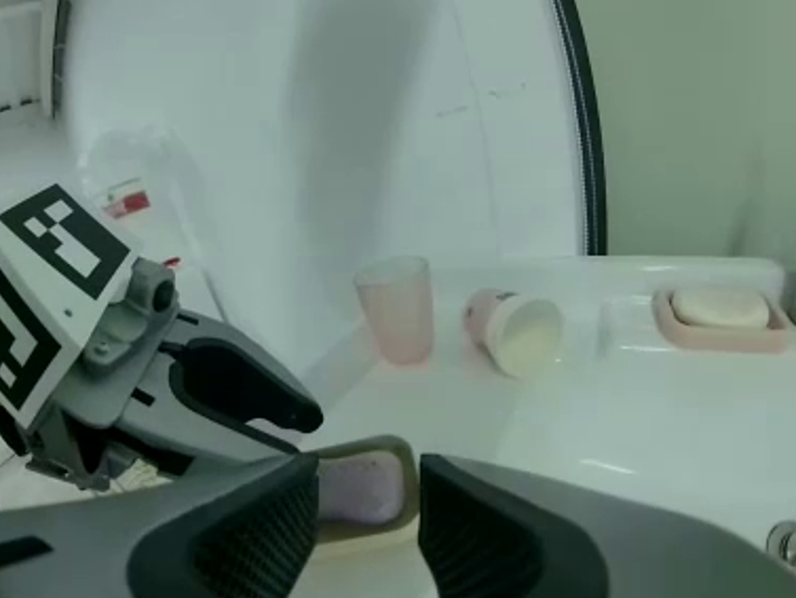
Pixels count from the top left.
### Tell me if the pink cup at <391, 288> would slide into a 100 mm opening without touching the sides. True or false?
True.

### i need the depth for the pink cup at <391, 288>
Close to 28.8 cm.

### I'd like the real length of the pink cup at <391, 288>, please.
Best guess, 11.1 cm.

